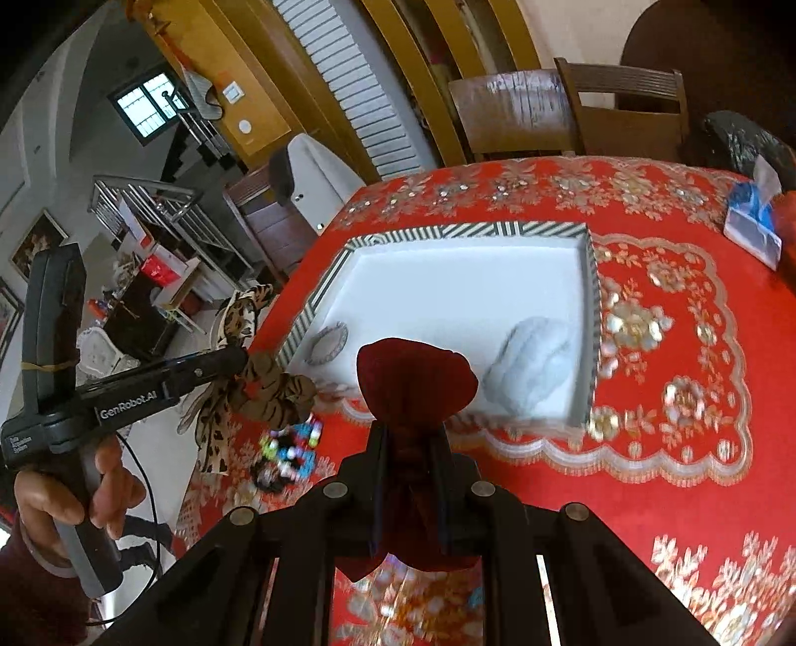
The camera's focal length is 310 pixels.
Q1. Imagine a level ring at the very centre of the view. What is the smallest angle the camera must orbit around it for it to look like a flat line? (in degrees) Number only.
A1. 44

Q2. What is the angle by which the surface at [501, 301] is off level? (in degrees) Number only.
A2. 1

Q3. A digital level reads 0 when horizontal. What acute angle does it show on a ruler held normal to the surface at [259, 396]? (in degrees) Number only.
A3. 54

